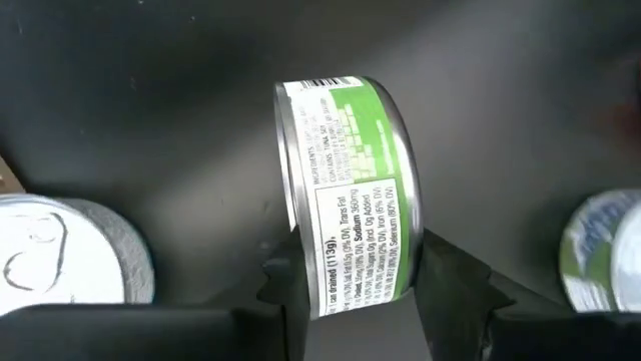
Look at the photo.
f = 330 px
lens-to-pixel x=416, y=335 distance:
171 mm
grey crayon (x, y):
not visible
green-labelled can pixel:
x=345, y=191
sensor-to-pixel x=317, y=286 distance:
89 mm
